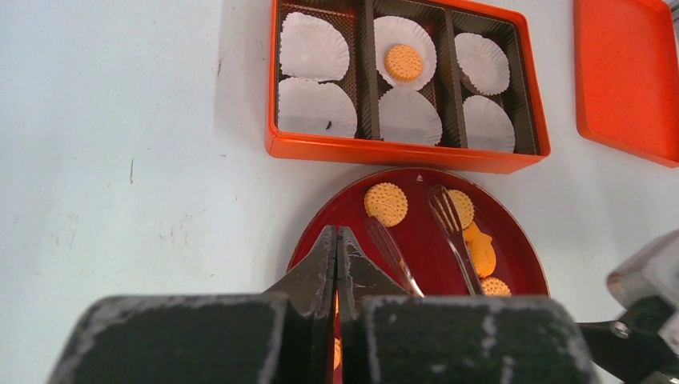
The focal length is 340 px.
the point at [596, 208] range from camera (centimeters): 47
Euclidean the point at [625, 340]–the point at [227, 168] (centimeters): 34
the point at [19, 153] observed depth (centimeters): 30
how much farther the point at [226, 259] is than the point at [625, 340] (centimeters): 12
sensor-to-point at [150, 180] distance (centimeters): 32
